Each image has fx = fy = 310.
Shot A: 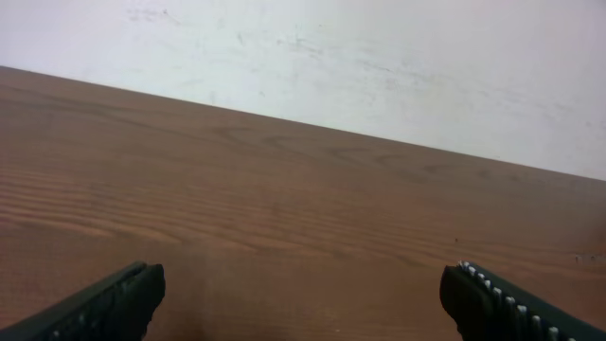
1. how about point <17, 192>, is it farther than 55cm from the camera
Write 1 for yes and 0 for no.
0
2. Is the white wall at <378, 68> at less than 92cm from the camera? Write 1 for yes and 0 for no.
1
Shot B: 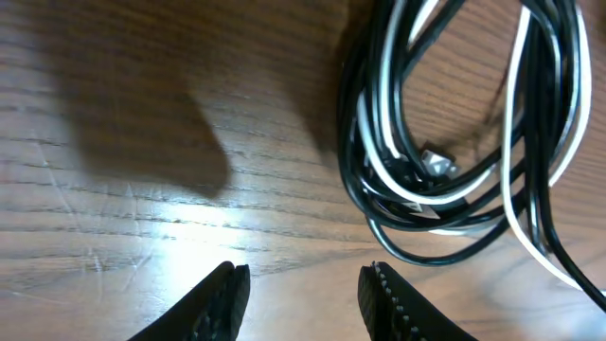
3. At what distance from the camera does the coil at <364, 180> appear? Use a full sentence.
The camera sees the coil at <364, 180> at a depth of 11.7cm.
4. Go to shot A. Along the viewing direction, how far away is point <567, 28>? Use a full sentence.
Point <567, 28> lies at roughly 56.5cm from the camera.
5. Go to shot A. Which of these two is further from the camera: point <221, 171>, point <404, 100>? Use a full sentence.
Measured from the camera, the farther of point <221, 171> and point <404, 100> is point <404, 100>.
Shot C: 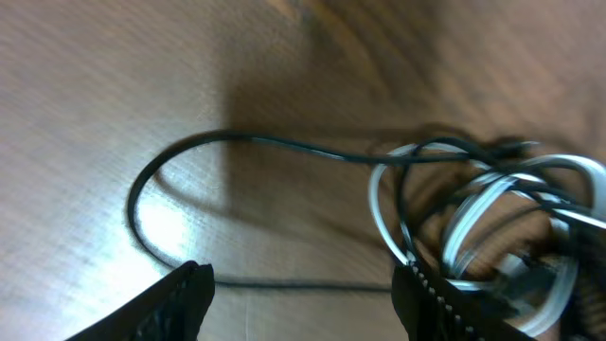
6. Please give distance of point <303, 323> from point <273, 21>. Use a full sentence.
The real-world distance between point <303, 323> and point <273, 21> is approximately 16.3cm.
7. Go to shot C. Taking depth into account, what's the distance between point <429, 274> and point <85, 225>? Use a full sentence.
A string stretched from point <429, 274> to point <85, 225> would measure 15.1cm.
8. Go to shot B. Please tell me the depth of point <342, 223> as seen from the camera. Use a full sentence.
Seen from the camera, point <342, 223> lies at a depth of 13.9cm.
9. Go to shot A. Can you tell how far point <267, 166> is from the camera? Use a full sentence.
Measured from the camera, point <267, 166> is 45.4cm away.
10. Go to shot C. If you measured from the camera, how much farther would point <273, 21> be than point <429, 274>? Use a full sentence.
The depth of point <273, 21> exceeds that of point <429, 274> by 6.2cm.
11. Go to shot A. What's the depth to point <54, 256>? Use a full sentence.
Measured from the camera, point <54, 256> is 25.6cm away.
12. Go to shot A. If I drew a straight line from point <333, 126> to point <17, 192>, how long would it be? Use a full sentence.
Going straight from point <333, 126> to point <17, 192> covers 47.6cm.
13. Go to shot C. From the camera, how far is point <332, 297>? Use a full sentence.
Point <332, 297> sits 17.8cm from the camera.
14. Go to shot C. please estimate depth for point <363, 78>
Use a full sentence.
Seen from the camera, point <363, 78> lies at a depth of 15.7cm.
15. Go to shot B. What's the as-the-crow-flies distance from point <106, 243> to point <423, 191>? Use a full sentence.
The distance from point <106, 243> to point <423, 191> is 11.9cm.
